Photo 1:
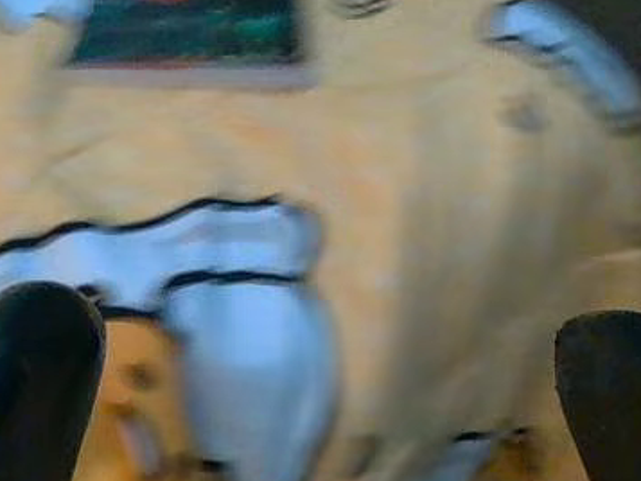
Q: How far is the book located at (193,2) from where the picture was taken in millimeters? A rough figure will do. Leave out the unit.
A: 478
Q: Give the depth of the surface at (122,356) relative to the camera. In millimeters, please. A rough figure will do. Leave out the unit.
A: 291
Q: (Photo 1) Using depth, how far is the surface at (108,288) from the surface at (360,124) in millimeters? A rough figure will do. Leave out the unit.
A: 176
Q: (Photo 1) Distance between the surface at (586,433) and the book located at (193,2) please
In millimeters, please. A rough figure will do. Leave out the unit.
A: 438
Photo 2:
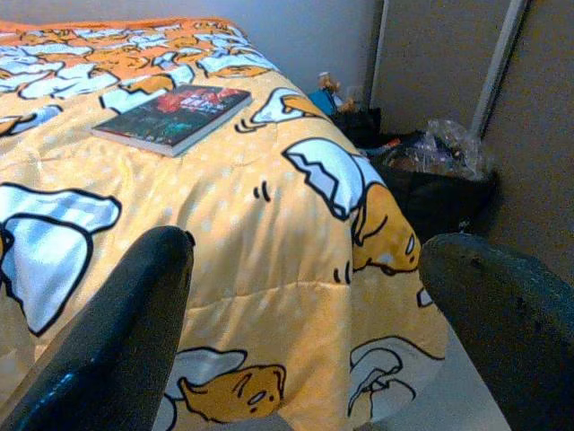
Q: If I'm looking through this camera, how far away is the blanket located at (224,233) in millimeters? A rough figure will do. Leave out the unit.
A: 390
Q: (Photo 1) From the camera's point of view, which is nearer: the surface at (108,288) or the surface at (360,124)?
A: surface at (108,288)
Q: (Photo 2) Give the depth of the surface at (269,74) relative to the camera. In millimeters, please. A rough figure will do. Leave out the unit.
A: 737
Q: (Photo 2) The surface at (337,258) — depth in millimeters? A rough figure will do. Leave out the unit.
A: 417
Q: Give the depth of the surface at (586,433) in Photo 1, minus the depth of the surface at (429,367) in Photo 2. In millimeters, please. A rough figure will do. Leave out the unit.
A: -501
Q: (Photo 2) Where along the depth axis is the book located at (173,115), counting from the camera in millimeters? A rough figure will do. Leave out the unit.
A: 521
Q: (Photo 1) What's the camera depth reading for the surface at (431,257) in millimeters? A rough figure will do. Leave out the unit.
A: 388
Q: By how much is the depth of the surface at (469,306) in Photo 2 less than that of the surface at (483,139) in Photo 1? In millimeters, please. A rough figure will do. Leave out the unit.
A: 348
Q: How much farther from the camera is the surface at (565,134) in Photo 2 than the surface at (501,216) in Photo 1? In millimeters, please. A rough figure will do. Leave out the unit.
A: 450
